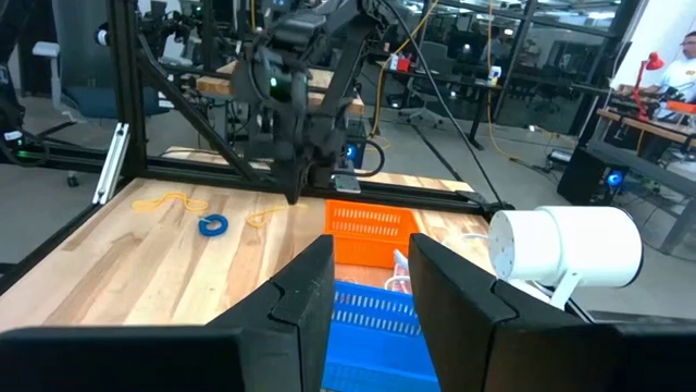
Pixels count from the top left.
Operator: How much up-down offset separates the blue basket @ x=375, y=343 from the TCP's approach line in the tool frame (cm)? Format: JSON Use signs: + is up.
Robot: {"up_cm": -25.3}
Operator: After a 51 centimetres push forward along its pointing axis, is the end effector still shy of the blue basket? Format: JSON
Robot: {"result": false}
